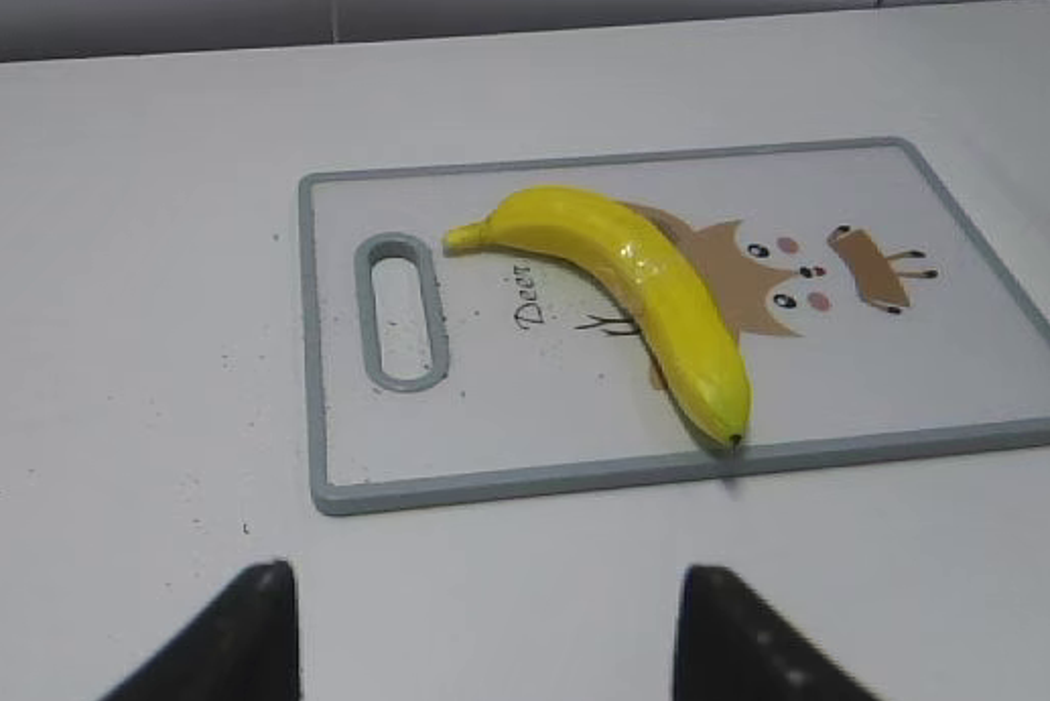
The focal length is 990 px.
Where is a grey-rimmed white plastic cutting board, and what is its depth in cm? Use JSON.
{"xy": [549, 403], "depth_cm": 45.7}
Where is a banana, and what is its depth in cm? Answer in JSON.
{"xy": [589, 230], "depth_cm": 49.5}
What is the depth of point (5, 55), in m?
0.67
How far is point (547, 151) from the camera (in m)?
0.59
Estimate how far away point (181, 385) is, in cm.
46.2
